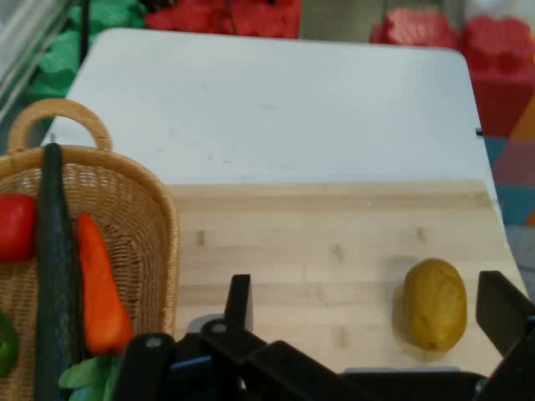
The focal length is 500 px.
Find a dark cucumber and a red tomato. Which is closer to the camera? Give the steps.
Dark cucumber: at (58, 342), depth ≈ 43.4 cm
Red tomato: at (17, 208), depth ≈ 49.5 cm
Depths: 43.4 < 49.5
Answer: dark cucumber
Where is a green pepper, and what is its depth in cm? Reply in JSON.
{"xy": [8, 337], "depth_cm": 46.1}
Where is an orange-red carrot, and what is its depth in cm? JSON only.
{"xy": [106, 321], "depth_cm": 44.8}
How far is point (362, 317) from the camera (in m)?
0.514
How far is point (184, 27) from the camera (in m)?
1.021
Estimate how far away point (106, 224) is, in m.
0.548
